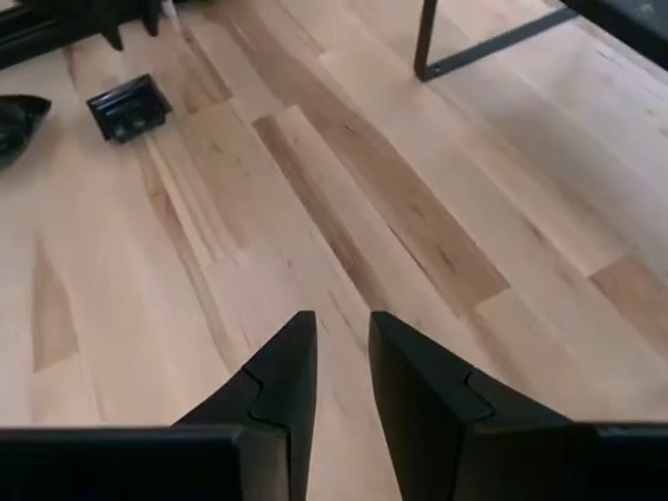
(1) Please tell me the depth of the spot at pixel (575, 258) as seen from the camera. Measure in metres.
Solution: Approx. 0.307 metres.
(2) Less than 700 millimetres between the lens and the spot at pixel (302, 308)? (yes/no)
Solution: Yes.
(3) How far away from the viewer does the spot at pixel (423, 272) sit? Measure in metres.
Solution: Approx. 0.307 metres.
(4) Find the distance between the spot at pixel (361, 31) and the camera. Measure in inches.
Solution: Approx. 17.4 inches.
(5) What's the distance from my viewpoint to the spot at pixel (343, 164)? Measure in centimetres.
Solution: Approx. 35.8 centimetres.
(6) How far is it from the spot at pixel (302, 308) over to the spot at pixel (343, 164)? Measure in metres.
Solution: Approx. 0.125 metres.
